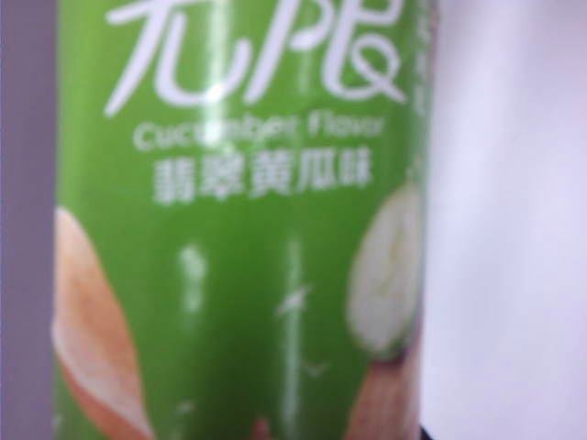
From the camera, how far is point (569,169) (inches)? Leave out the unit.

9.0

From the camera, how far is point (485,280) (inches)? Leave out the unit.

9.5

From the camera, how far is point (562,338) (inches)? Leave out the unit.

8.9

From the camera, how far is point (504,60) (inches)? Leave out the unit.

9.7

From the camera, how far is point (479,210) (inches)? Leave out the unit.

9.7

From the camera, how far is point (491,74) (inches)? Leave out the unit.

9.8

